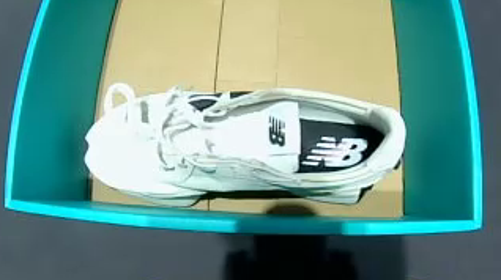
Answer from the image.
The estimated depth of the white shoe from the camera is 24.7 cm.
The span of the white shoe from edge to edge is 7.9 cm.
